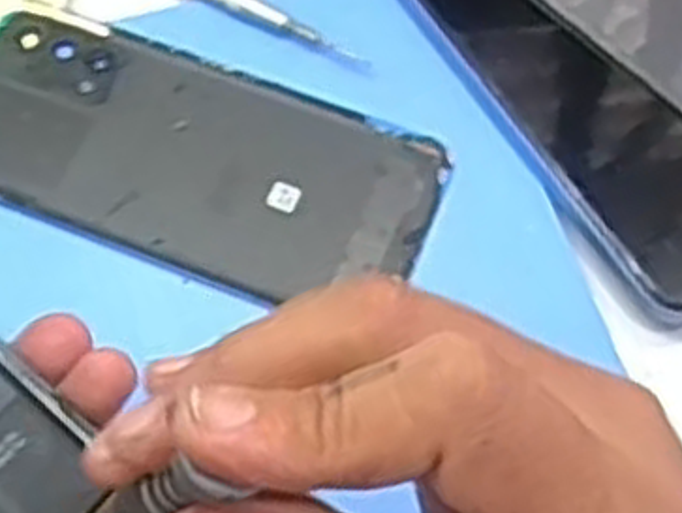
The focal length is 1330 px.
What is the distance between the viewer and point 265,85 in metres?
0.422

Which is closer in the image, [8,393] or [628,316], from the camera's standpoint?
[8,393]

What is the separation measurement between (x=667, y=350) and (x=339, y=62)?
0.134 metres

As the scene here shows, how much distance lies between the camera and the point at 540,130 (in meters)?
0.413

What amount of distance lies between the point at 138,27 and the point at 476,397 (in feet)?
0.832

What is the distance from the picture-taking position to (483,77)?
42.2 centimetres

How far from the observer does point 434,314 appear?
24.4 centimetres

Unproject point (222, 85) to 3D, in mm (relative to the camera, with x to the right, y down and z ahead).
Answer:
(-38, -54, 421)

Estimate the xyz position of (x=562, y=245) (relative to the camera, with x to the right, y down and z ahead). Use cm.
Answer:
(6.6, -0.4, 40.7)

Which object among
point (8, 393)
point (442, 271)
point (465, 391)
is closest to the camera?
point (465, 391)

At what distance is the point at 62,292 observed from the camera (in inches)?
15.25

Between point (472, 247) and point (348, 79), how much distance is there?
2.71 inches

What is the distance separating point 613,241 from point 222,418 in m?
0.206

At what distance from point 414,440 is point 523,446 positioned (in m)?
0.017

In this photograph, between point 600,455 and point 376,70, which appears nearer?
point 600,455

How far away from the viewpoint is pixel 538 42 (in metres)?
0.430

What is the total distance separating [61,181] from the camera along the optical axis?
40.4cm

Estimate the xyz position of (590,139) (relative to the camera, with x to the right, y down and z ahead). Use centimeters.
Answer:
(7.5, -3.5, 41.1)

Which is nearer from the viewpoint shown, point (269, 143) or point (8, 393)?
point (8, 393)

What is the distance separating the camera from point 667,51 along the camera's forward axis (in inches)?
16.94

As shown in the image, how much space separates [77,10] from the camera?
435mm

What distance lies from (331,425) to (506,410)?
0.028 meters

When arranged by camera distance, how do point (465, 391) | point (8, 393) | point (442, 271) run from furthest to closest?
point (442, 271) → point (8, 393) → point (465, 391)
